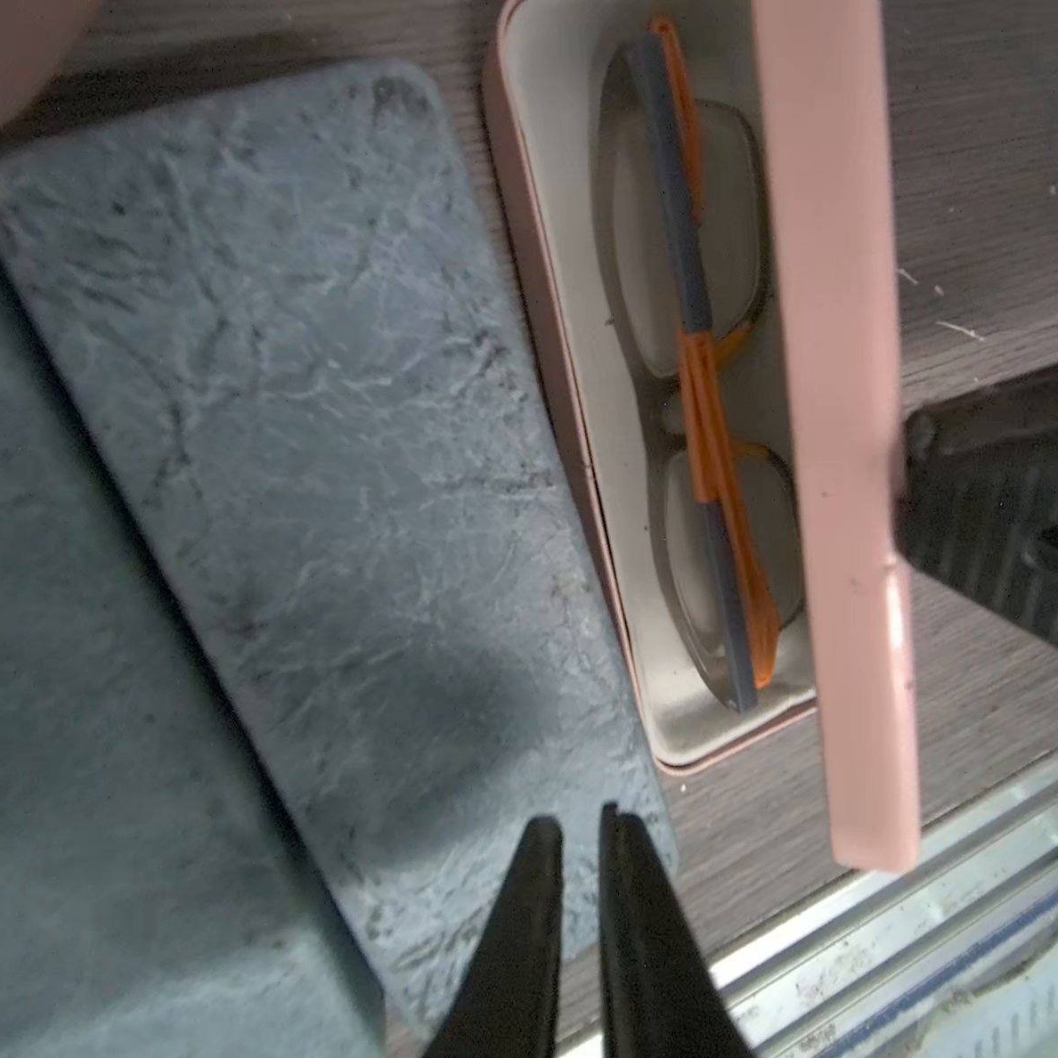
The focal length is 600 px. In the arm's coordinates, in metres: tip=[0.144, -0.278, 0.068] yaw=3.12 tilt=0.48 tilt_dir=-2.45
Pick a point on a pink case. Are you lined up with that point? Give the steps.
Pink case: at (810, 86)
Spot straight below the gripper: (536, 788)
Error right in the image ≈ 0.026 m
Error up in the image ≈ 0.102 m
Image right, in the arm's axes = (cos(yaw), sin(yaw)) = (cos(3.12), sin(3.12)) = (-1.000, 0.022)
Image up, in the arm's axes = (-sin(yaw), cos(yaw)) = (-0.022, -1.000)
Move = error right × image right + error up × image up = 0.026 × (-1.000, 0.022) + 0.102 × (-0.022, -1.000) = (-0.028, -0.101) m
New position = tip + move = (0.144, -0.278) + (-0.028, -0.101) = (0.116, -0.379) m
Length of the move = √((-0.028)² + (-0.101)²) = 0.105 m
Lined up (within 0.02 m)? 0.105 ≥ 0.02, so no
